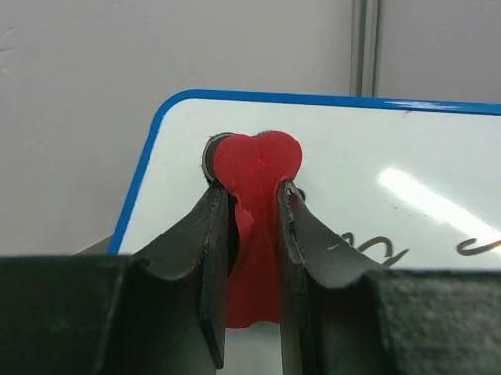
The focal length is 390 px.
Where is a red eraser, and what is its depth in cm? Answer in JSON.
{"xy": [252, 164], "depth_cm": 13.4}
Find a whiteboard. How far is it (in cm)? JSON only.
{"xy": [429, 176], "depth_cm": 16.6}
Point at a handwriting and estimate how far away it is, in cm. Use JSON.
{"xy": [394, 260], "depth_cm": 15.2}
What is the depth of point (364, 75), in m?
0.549
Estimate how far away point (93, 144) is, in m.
0.320
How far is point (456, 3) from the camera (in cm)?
43.8
